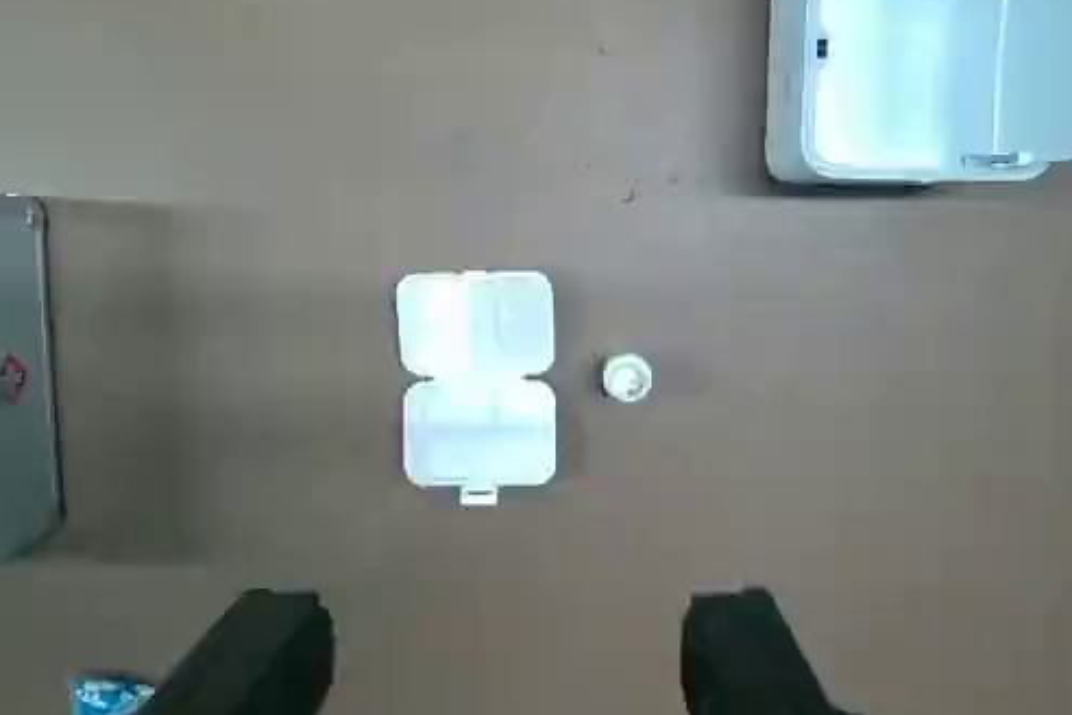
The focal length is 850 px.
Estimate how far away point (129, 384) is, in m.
0.625
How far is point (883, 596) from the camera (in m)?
0.646
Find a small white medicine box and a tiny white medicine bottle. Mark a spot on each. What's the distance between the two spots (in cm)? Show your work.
Small white medicine box: pixel (473, 380), depth ≈ 61.0 cm
Tiny white medicine bottle: pixel (626, 380), depth ≈ 57.5 cm
Offset in the image plane ≈ 10.7 cm
Depth offset = 61.0 - 57.5 = 3.5 cm
Straight-line distance = √(offset in the image plane² + depth offset²) = √(10.7² + 3.5²) = 11.3 cm
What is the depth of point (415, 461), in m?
0.609
